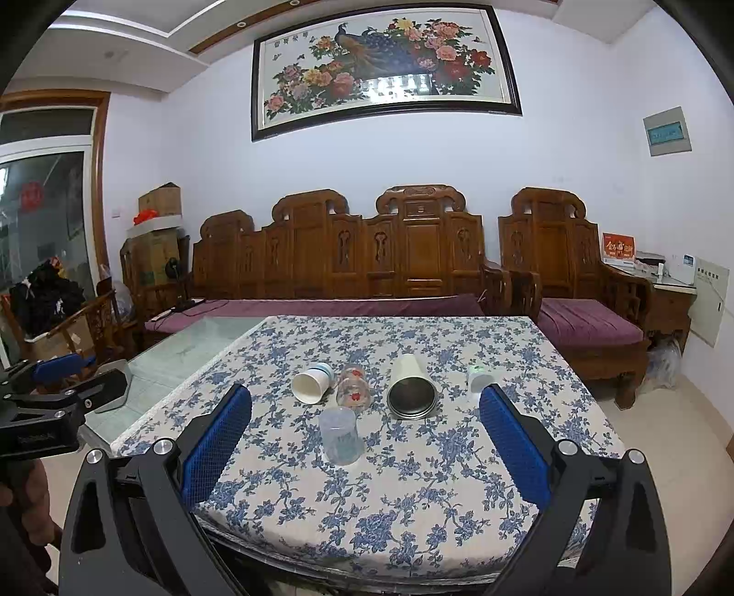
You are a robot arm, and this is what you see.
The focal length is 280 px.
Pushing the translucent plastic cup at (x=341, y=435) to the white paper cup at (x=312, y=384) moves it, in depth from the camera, farther
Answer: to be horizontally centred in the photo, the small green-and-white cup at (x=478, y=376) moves left.
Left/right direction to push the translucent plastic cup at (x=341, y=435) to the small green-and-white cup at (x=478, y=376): right.
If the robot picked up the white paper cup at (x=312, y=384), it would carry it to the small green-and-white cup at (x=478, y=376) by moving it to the right in the frame.
